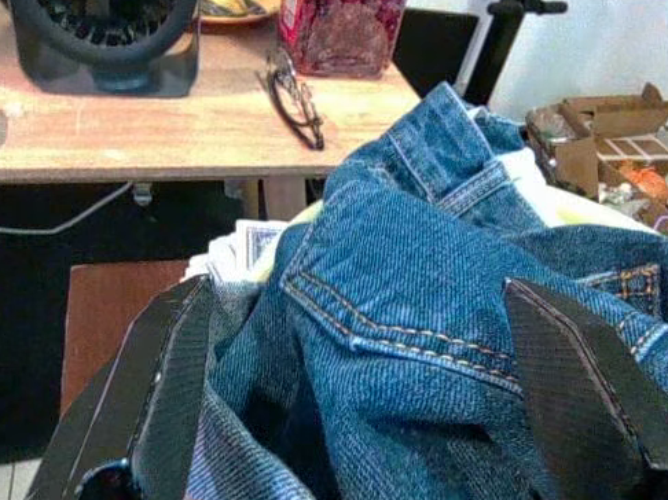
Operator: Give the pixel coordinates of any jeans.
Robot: [424, 294]
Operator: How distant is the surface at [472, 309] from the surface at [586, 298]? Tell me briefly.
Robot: Roughly 1.0 inches.
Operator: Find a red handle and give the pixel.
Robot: I'd need a view that shows the red handle, and this one doesn't.
